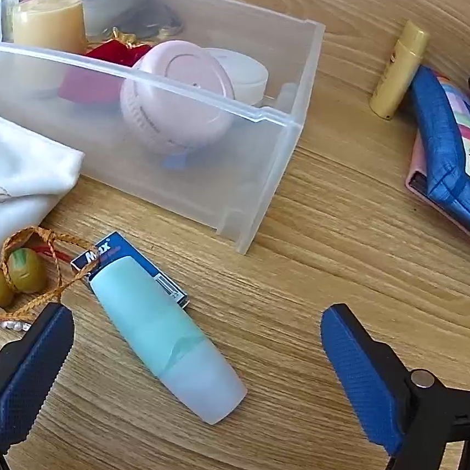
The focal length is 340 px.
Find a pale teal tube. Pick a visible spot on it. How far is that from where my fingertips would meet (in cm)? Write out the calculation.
Where the fingertips would meet: pixel (199, 311), depth ≈ 12.9 cm
Pale teal tube: pixel (166, 337), depth ≈ 11.5 cm
Ahead = object depth - fingertip depth = 11.5 - 12.9 = -1.4 cm
Right of the fingertips ≈ -1.2 cm
Down from the fingertips ≈ 0.6 cm
Distance = √(ahead² + right² + down²) = √((-1.4)² + (-1.2)² + 0.6²) = 1.9 cm
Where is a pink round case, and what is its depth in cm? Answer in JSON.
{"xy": [175, 101], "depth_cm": 11.9}
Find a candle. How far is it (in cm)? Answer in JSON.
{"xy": [48, 21], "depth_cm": 18.5}
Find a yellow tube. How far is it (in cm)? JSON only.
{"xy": [399, 68], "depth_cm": 24.7}
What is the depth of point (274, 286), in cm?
15.7
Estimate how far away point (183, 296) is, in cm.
13.9
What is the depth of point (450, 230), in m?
0.205
